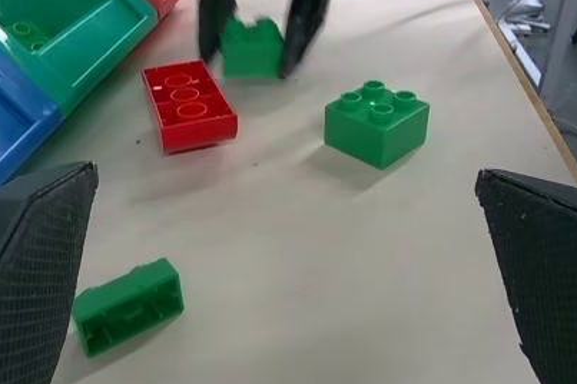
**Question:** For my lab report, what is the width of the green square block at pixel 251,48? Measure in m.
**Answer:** 0.031 m

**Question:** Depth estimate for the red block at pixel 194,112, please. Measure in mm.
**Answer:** 248 mm

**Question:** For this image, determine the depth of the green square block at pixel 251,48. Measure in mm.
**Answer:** 296 mm

